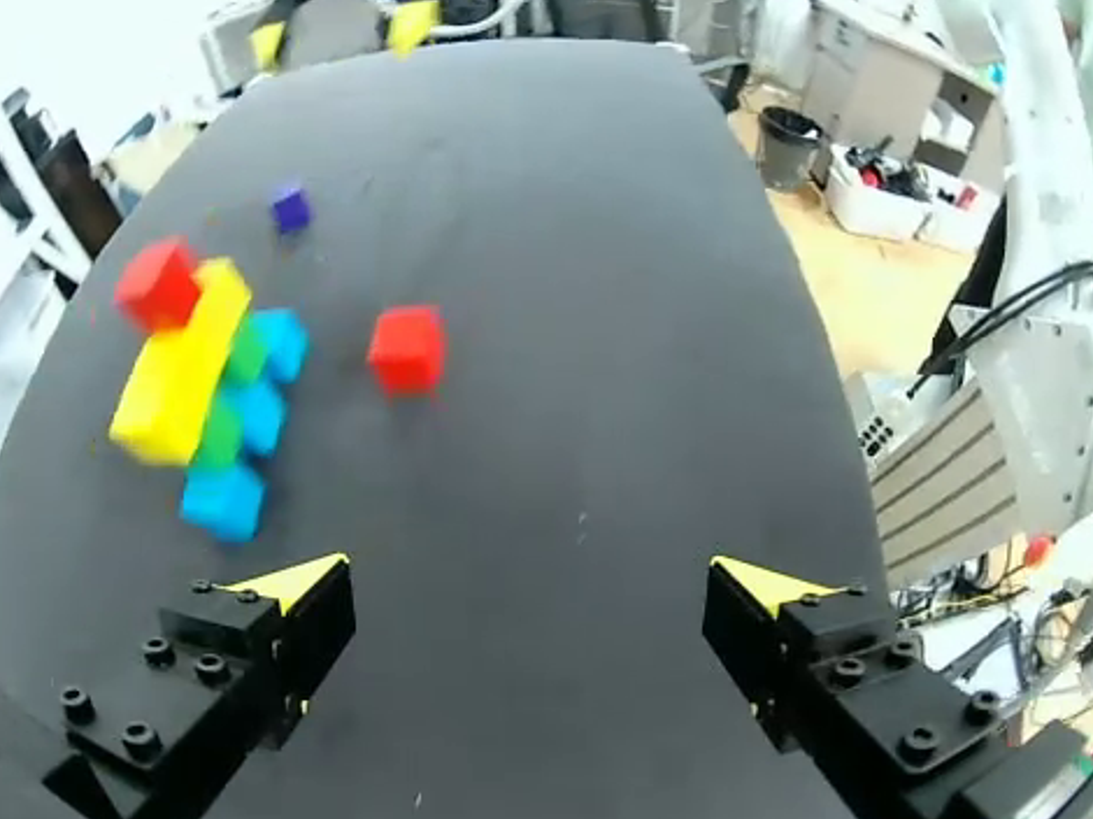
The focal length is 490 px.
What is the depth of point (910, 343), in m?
1.213
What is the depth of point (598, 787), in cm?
15.2
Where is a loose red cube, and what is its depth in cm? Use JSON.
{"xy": [405, 350], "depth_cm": 24.3}
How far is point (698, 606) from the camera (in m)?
0.195
